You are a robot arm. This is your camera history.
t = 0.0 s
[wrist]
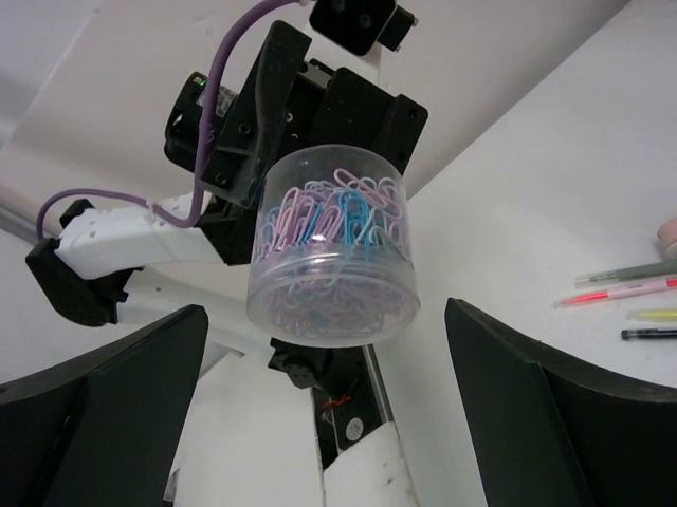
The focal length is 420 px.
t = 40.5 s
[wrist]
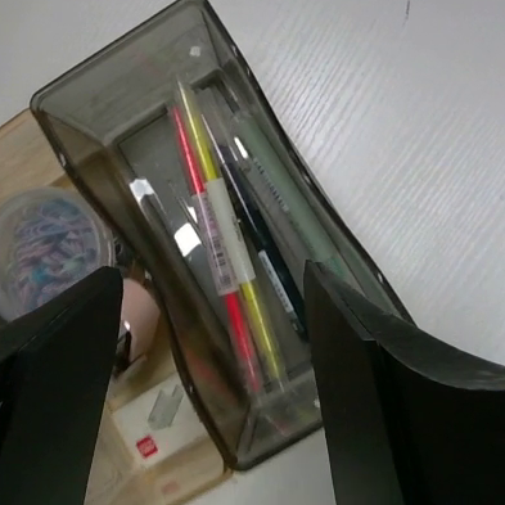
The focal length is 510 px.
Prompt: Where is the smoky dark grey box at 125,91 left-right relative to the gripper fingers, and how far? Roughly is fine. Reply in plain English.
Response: The side-to-side move that centers the gripper on the smoky dark grey box at 125,91 is 0.04 meters left.

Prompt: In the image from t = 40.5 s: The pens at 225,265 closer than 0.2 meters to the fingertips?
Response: Yes.

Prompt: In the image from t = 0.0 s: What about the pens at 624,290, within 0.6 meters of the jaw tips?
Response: Yes.

